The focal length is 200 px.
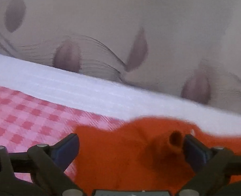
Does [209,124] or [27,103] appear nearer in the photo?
[27,103]

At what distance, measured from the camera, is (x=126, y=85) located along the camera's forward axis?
1.142 ft

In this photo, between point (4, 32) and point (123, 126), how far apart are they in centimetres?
32.3

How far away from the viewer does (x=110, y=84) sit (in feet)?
1.12

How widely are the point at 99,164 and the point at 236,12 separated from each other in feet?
1.00

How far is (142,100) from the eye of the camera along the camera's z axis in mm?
318

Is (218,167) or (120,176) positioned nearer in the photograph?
(218,167)

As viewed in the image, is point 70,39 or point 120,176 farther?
point 70,39

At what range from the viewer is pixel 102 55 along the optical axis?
0.34 m

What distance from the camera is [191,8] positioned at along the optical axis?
0.28 metres

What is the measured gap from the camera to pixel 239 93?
336mm

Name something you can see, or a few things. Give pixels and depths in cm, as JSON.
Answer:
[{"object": "small orange-red garment", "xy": [123, 159], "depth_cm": 19.6}]

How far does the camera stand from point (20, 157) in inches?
3.43

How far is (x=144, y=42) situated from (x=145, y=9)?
0.176 feet

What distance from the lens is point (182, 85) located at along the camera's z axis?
1.131 feet

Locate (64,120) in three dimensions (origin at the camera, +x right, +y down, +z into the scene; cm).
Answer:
(-7.1, 2.8, 24.6)

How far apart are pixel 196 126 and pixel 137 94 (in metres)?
0.12

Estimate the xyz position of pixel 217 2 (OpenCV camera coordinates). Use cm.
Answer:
(15.3, -15.1, 26.5)
